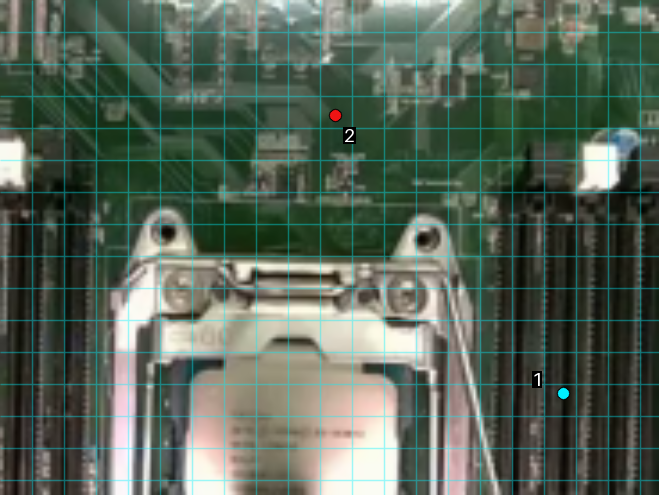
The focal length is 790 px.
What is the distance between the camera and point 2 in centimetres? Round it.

17 cm

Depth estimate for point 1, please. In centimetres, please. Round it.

17 cm

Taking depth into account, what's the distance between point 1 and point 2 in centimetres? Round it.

8 cm

